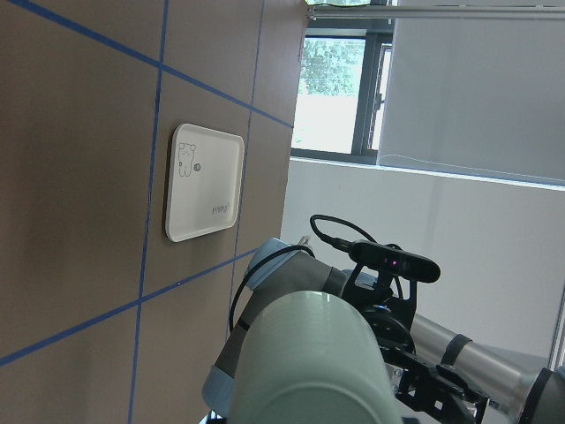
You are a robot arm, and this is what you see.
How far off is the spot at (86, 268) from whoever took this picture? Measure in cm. 57.4cm
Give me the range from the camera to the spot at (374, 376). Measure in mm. 190mm
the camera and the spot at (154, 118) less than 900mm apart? yes
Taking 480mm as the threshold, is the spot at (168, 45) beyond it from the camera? yes
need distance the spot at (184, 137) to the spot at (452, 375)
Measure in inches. 23.4in
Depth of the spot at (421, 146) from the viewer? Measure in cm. 231.8cm
